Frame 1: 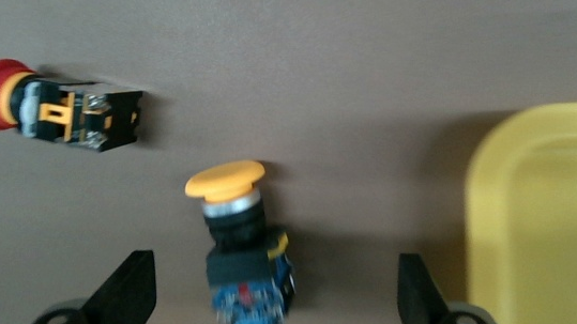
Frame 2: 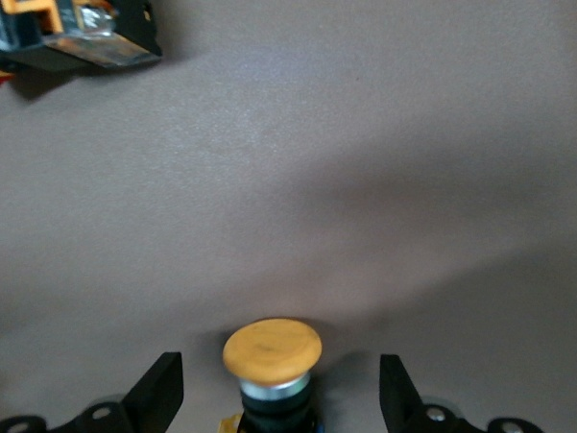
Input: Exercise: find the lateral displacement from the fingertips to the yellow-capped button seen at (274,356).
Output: left: 3 millimeters
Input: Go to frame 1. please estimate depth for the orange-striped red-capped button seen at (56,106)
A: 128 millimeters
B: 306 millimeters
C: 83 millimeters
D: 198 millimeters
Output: D
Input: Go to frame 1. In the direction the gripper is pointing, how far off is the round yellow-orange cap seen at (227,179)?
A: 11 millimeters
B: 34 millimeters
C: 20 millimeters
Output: B
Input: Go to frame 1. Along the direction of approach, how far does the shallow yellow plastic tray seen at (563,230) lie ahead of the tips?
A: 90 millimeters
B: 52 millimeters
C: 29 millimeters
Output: C
